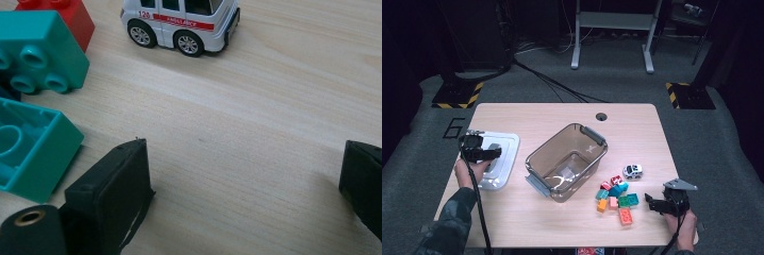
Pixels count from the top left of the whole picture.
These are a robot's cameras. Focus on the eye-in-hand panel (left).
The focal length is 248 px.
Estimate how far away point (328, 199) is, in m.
0.10
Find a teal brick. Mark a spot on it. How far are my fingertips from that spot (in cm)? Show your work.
Where the fingertips would meet: pixel (242, 151), depth ≈ 11.2 cm
Teal brick: pixel (25, 146), depth ≈ 9.0 cm
Forward = object depth - fingertip depth = 9.0 - 11.2 = -2.2 cm
Right of the fingertips ≈ -8.1 cm
Down from the fingertips ≈ -0.3 cm
Total distance = √(forward² + right² + down²) = √((-2.2)² + (-8.1)² + (-0.3)²) = 8.4 cm
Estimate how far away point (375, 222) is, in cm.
7.2
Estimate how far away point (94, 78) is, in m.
0.13
